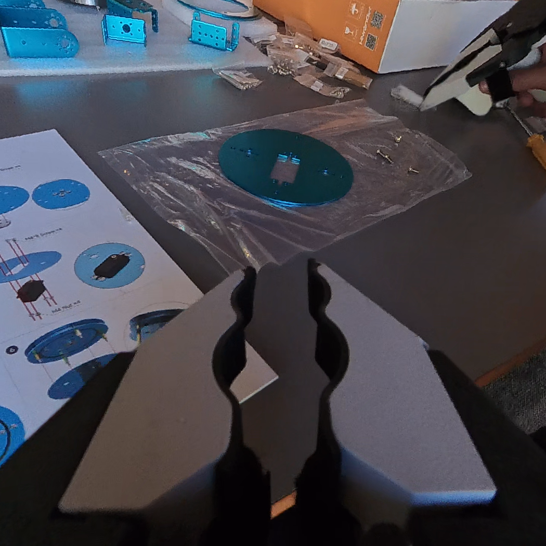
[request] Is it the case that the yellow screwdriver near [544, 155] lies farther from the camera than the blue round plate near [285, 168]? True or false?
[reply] True
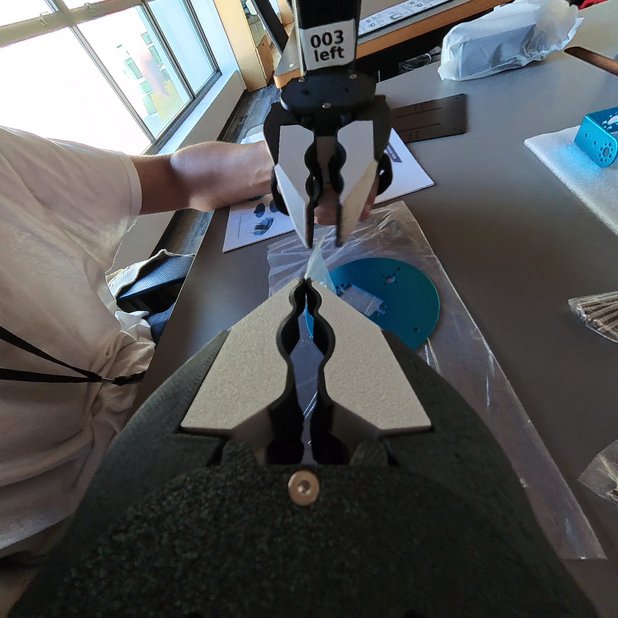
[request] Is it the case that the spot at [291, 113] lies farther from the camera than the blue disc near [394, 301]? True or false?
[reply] False
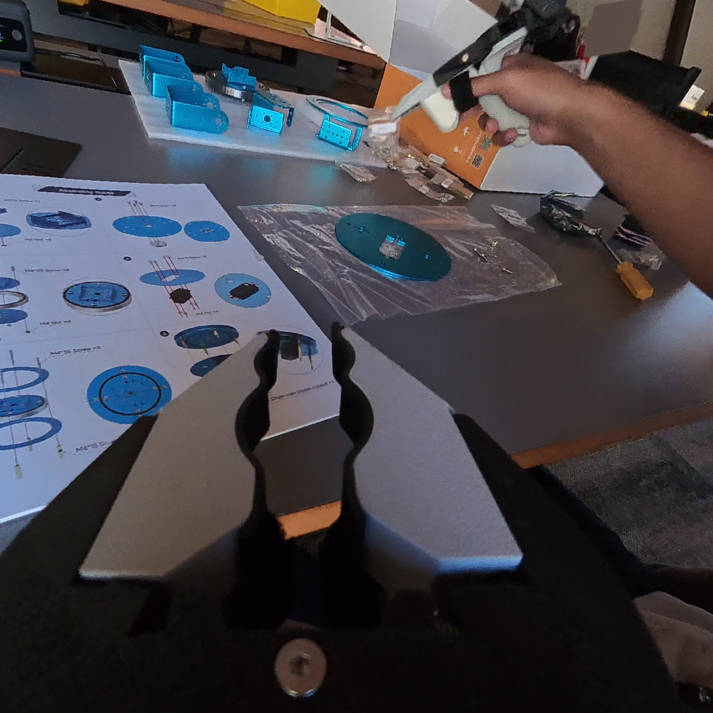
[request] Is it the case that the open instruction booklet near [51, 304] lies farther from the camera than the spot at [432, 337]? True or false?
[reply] False
